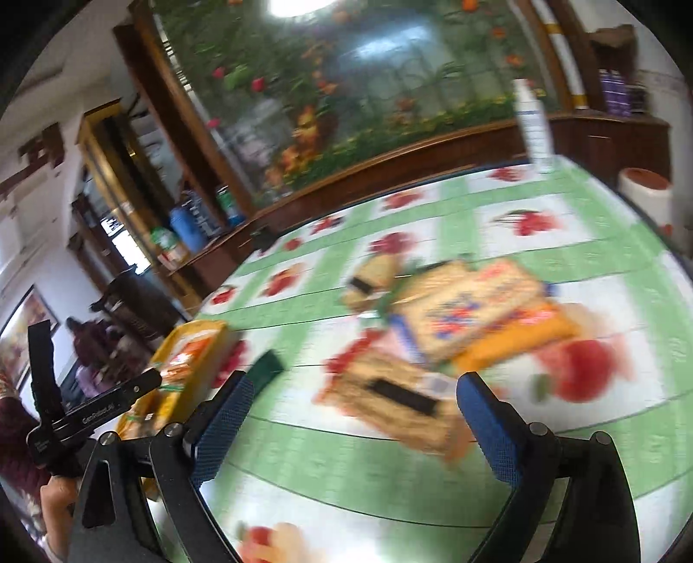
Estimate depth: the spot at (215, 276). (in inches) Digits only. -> 64.8
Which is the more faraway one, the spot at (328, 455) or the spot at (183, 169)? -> spot at (183, 169)
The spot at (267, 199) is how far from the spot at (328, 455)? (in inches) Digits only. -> 58.8
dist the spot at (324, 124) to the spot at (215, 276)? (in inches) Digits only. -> 47.2
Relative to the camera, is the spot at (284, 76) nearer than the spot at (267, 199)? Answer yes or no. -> yes
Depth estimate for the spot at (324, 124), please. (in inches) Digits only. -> 41.9
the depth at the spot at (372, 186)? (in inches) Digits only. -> 46.5
